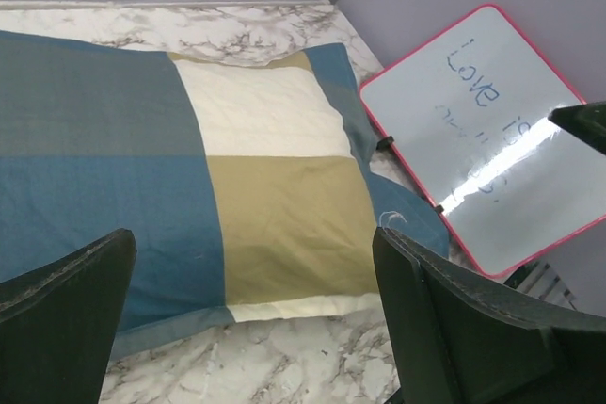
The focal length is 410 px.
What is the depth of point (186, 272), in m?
0.333
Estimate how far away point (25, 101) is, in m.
0.315
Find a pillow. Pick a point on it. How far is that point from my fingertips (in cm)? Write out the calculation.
Where the fingertips would meet: at (256, 237), depth ≈ 14.9 cm
Pillow: at (54, 140), depth ≈ 30.5 cm
Forward = object depth - fingertip depth = 30.5 - 14.9 = 15.6 cm
Right of the fingertips ≈ -16.0 cm
Down from the fingertips ≈ -5.2 cm
Total distance = sqrt(forward^2 + right^2 + down^2) = sqrt(15.6^2 + (-16.0)^2 + (-5.2)^2) = 22.9 cm
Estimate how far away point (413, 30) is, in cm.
88.8
